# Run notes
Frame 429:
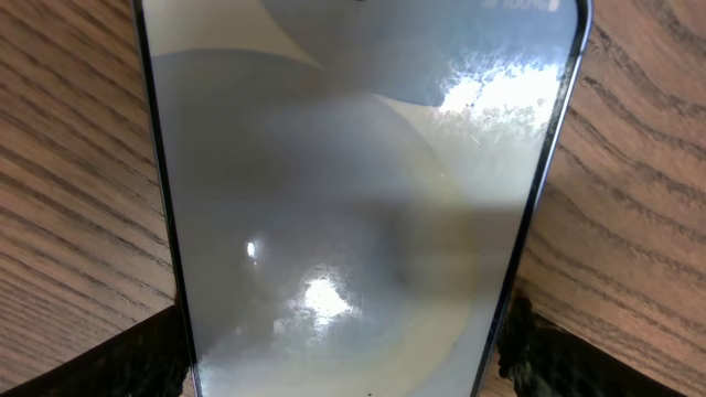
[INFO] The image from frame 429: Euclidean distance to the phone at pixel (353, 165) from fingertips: 46 millimeters
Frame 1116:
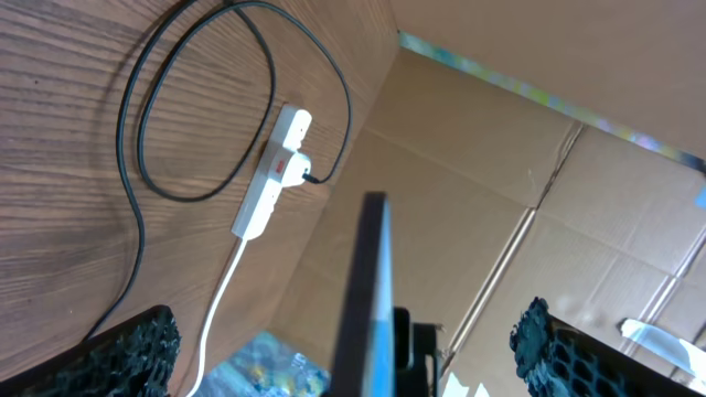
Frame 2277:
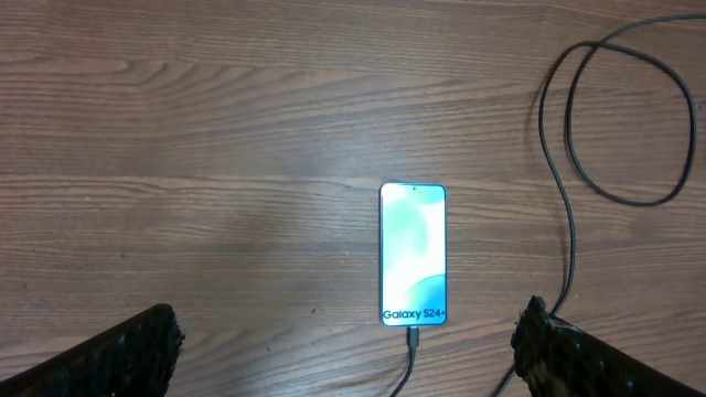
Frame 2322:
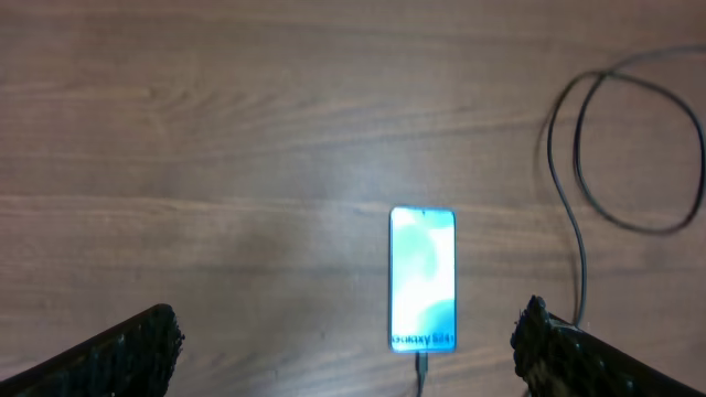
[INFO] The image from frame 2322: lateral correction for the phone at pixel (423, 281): right
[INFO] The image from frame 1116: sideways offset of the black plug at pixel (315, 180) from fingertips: left 56 millimeters
